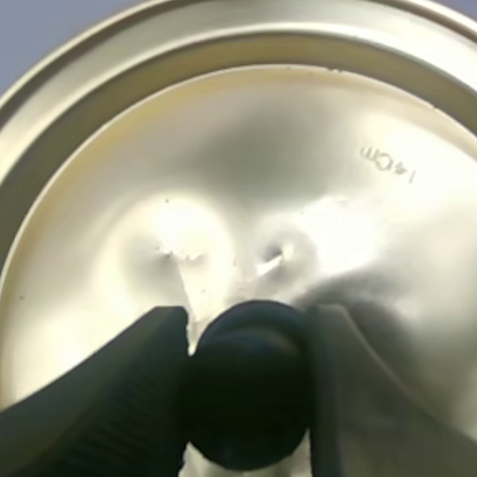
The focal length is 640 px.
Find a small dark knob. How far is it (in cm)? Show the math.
Position in the image: (247, 380)
Edge pixels: (246, 303), (246, 471)
Size in pixels = 471 − 303 = 168 px
Actual size ≈ 3.1 cm
Depth = focal length × actual size ÷ size in pixels = 640 × 3.1 ÷ 168 = 11.8 cm
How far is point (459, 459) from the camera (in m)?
0.064
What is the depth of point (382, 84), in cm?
14.7
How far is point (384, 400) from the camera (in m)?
0.081
